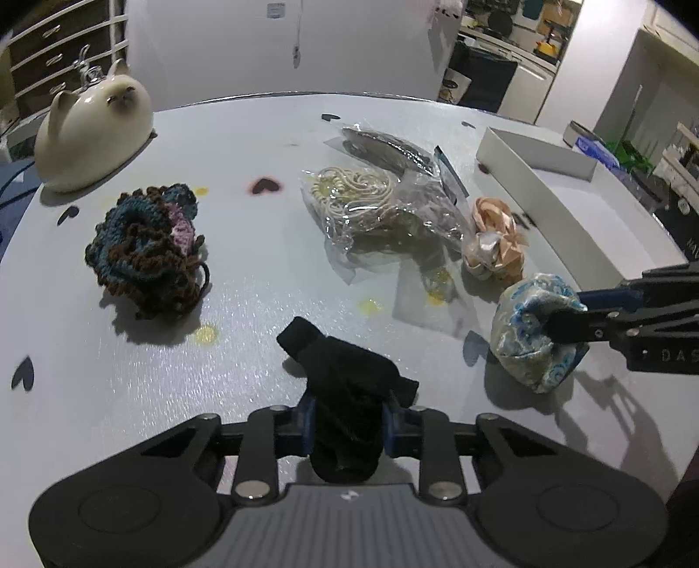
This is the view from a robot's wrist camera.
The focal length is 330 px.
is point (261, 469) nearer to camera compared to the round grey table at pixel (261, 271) Yes
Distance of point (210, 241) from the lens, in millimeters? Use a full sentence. From where the picture was taken, point (210, 241) is about 237 mm away.
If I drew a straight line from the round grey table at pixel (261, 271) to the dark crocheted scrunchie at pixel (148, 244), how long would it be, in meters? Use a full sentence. Measured in 3D, the distance from the round grey table at pixel (261, 271) to the dark crocheted scrunchie at pixel (148, 244) is 0.087 m.
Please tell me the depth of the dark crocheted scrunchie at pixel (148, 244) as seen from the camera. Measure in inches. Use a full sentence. The dark crocheted scrunchie at pixel (148, 244) is at a depth of 6.3 in.
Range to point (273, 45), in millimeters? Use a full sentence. The estimated depth of point (273, 45) from the camera is 761 mm.
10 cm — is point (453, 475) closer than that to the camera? Yes
